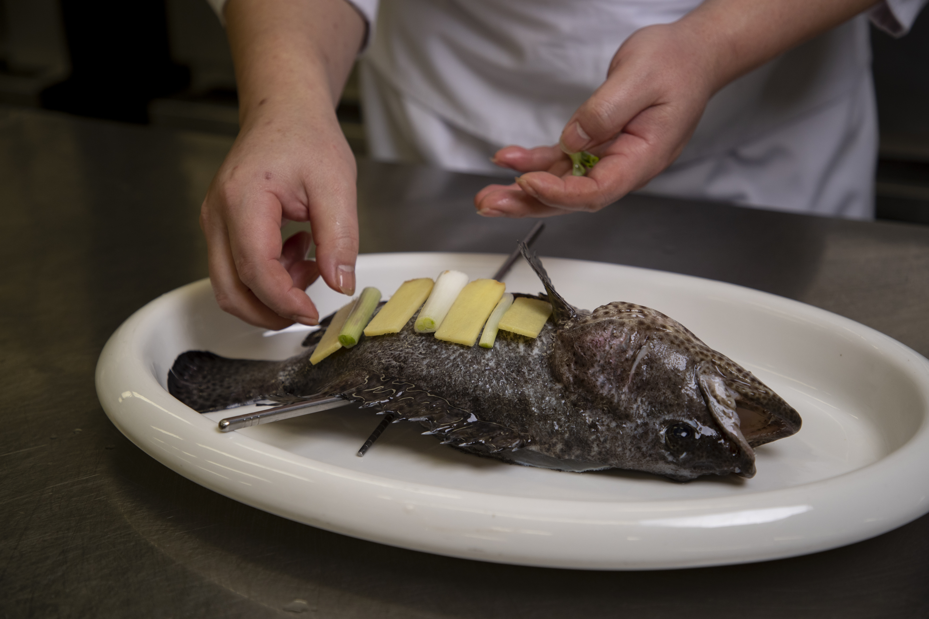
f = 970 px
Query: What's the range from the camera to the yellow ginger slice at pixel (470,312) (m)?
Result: ~0.513 meters.
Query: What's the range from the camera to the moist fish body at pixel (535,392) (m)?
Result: ~0.490 meters.
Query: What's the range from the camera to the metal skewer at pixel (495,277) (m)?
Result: ~0.618 meters.
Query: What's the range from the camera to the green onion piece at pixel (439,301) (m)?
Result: ~0.528 meters.
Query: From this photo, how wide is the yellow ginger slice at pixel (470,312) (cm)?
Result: ~2.0 centimeters.
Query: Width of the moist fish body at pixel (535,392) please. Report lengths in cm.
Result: ~9.8 centimeters.
